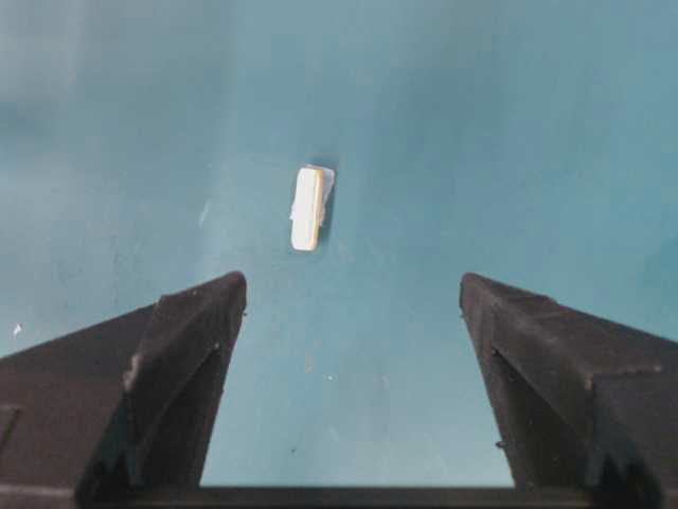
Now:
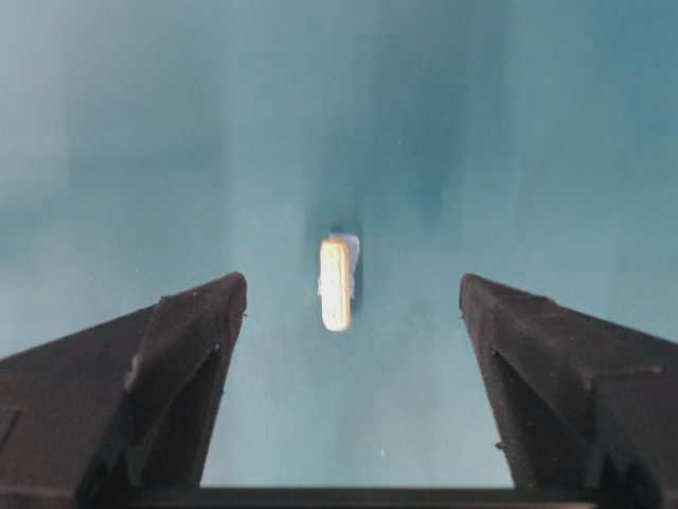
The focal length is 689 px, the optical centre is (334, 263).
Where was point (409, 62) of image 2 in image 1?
[398, 18]
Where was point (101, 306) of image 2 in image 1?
[87, 204]
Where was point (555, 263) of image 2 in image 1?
[506, 218]
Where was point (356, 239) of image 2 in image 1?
[331, 171]
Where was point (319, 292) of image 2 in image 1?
[291, 216]
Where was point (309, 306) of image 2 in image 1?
[280, 229]
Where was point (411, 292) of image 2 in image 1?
[374, 227]
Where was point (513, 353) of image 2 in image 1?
on the gripper
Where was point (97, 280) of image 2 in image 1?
[88, 178]
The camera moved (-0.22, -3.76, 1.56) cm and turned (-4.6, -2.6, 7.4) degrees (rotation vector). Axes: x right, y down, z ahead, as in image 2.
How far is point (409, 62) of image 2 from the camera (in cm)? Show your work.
Match in image 1: (398, 18)
Lens distortion: small
Corrected for the turn = (398, 18) rotated by (4.6, 2.6, -7.4) degrees = (395, -56)
Shift in y = -56 - 62 = -118 px
Pixels from centre = -56 - 263 = -319 px
Depth = (focal length * move down - pixels from centre * move ahead) / shift = (689 * (-3.76) - (-319) * 1.56) / (-118) = (-2590.64 - (-497.64)) / (-118) = -2093 / (-118) = 17.7 cm
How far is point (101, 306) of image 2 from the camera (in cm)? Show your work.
Match in image 1: (87, 204)
Lens distortion: small
Corrected for the turn = (87, 204) rotated by (4.6, 2.6, -7.4) degrees = (111, 180)
Shift in y = 180 - 306 = -126 px
Pixels from centre = 180 - 263 = -83 px
Depth = (focal length * move down - pixels from centre * move ahead) / shift = (689 * (-3.76) - (-83) * 1.56) / (-126) = (-2590.64 - (-129.48)) / (-126) = -2461.16 / (-126) = 19.5 cm
